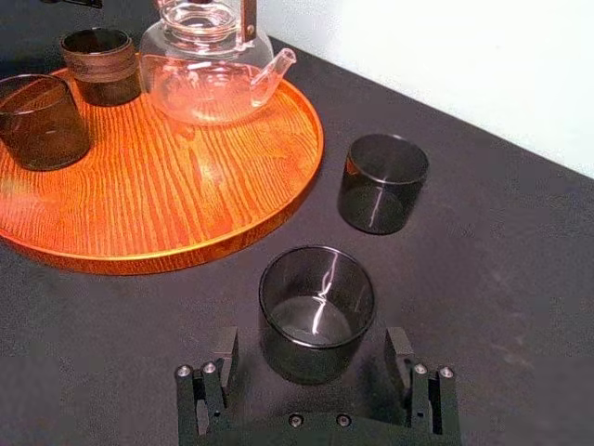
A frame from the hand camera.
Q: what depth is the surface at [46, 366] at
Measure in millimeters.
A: Roughly 218 millimeters.
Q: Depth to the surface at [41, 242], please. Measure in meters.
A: Roughly 0.272 meters.
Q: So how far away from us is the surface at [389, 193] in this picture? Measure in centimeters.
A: Roughly 27.0 centimeters.
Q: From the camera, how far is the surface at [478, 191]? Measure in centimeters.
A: Roughly 35.5 centimeters.
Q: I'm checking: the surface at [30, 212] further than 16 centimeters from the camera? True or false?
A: True.
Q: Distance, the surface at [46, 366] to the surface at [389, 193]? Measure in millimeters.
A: Roughly 250 millimeters.
